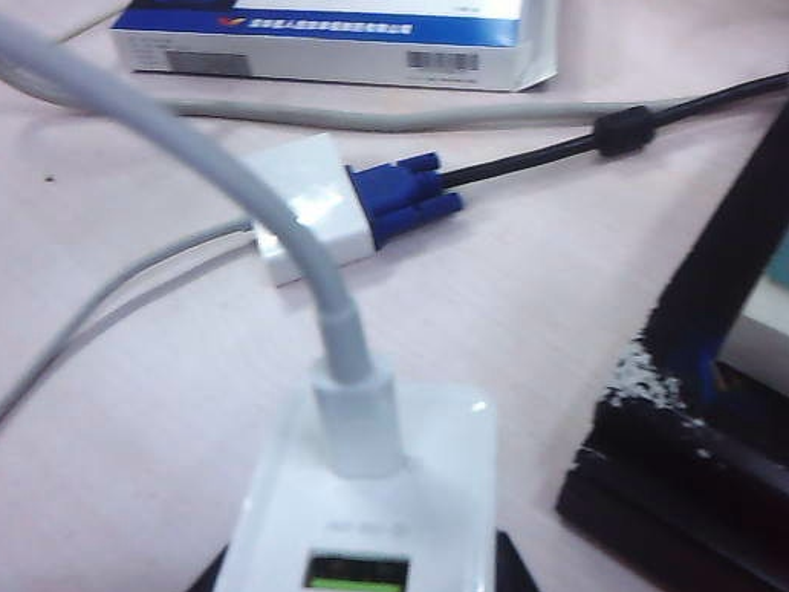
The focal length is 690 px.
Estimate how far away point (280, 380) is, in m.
0.229
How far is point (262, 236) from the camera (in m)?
0.249
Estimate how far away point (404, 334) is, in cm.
23.7
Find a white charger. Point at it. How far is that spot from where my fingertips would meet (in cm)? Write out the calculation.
Where the fingertips would meet: pixel (367, 550), depth ~ 9.6 cm
White charger: pixel (355, 559), depth ~ 8.1 cm
Ahead = object depth - fingertip depth = 8.1 - 9.6 = -1.5 cm
Right of the fingertips ~ 0.0 cm
Down from the fingertips ~ -0.5 cm
Straight-line distance = sqrt(ahead**2 + right**2 + down**2) = sqrt((-1.5)**2 + 0.0**2 + (-0.5)**2) = 1.6 cm
